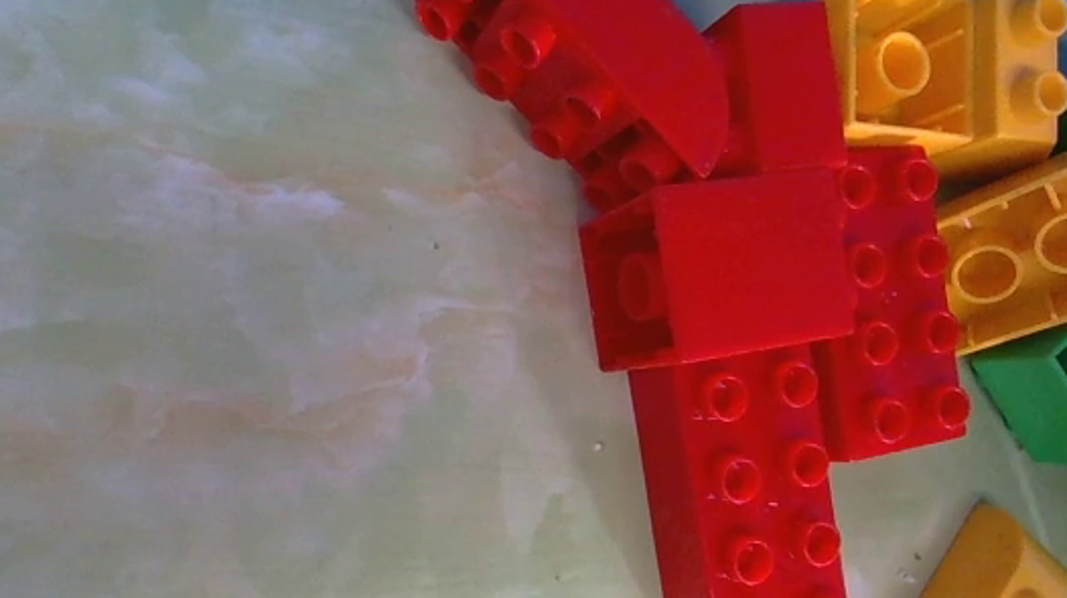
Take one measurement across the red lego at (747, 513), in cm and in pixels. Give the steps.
Real span ≈ 3.6 cm
Edges: (652, 529), (830, 501)
Span in pixels = √((830 − 652)² + (529 − 501)²) = 180 px
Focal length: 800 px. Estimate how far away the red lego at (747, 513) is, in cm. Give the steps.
Distance from the camera = focal length × real span ÷ span in pixels = 800 × 3.6 ÷ 180 = 16.0 cm
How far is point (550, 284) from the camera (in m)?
0.168
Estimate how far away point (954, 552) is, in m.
0.190
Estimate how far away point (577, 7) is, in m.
0.136
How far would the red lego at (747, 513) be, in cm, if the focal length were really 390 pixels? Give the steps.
Distance from the camera = focal length × real span ÷ span in pixels = 390 × 3.6 ÷ 180 = 7.8 cm
